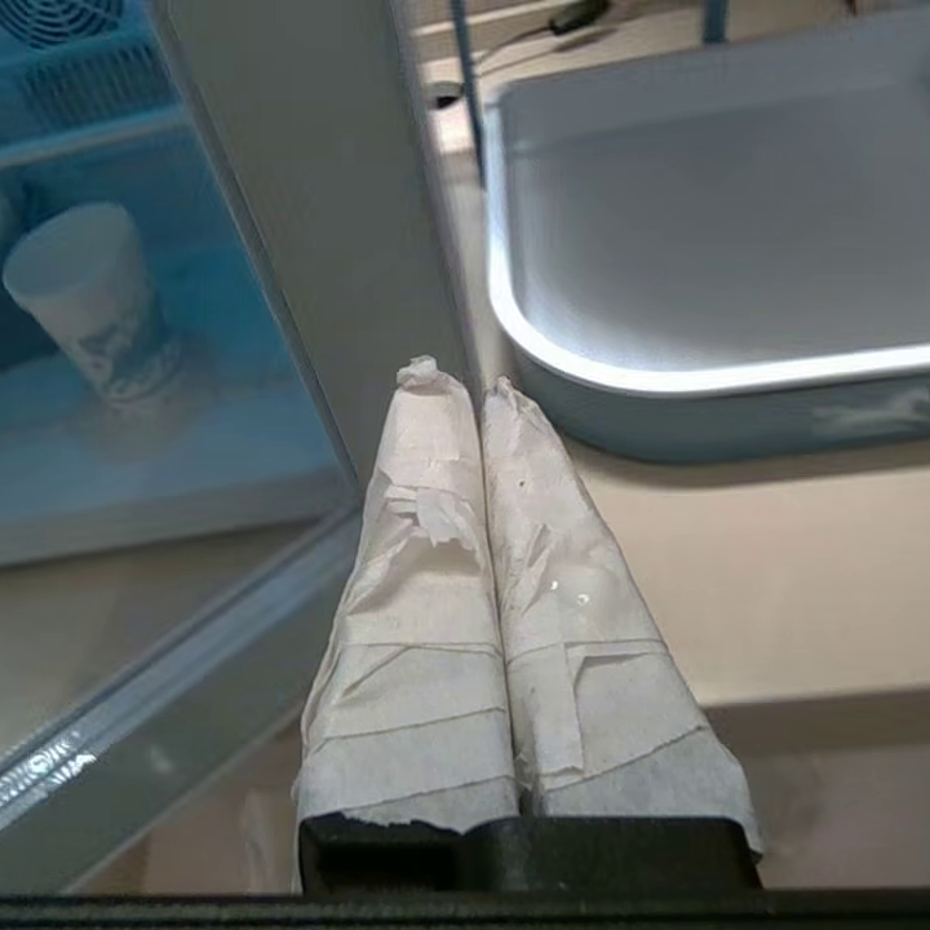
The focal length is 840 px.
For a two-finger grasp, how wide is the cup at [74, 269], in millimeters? 62 mm.
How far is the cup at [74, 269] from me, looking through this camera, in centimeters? 43.6 cm.
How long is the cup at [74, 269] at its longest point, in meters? 0.106 m.
